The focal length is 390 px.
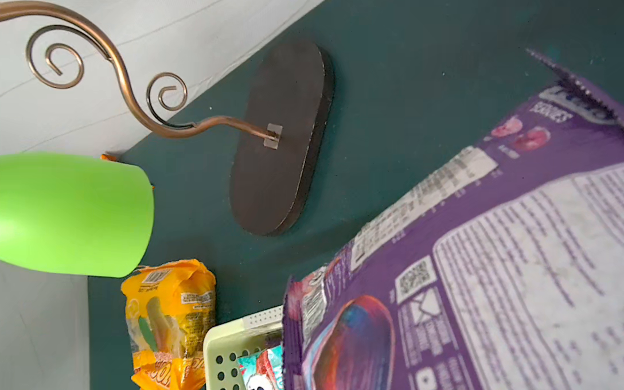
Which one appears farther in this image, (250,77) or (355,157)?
(250,77)

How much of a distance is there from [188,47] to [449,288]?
0.539 metres

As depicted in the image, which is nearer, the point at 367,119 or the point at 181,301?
the point at 367,119

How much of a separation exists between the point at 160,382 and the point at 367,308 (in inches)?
19.12

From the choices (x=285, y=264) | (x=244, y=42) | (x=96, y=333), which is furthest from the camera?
(x=96, y=333)

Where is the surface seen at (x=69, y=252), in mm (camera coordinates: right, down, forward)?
(-167, 38, 281)

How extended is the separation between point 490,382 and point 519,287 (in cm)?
2.0

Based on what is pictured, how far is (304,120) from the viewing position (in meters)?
0.439

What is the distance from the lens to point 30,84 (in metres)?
0.587

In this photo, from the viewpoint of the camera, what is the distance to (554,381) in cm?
6.7

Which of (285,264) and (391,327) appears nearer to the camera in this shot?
(391,327)

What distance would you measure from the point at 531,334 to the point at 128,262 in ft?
0.981

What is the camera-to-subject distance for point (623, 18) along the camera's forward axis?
27.1 centimetres

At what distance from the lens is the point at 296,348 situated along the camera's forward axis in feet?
0.386

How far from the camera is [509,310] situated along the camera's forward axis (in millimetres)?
76

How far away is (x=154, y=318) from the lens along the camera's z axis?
1.643ft

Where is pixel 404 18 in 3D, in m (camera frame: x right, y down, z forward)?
(0.095, -0.163, 0.397)

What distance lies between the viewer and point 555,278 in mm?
75

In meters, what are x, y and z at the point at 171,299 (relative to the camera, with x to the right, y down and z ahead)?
(-0.170, 0.122, 0.482)

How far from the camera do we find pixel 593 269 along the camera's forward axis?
0.240 ft

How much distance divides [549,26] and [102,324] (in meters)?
0.785

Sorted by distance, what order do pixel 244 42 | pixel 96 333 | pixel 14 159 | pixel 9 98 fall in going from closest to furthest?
1. pixel 14 159
2. pixel 244 42
3. pixel 9 98
4. pixel 96 333

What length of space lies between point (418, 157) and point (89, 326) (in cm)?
72.1
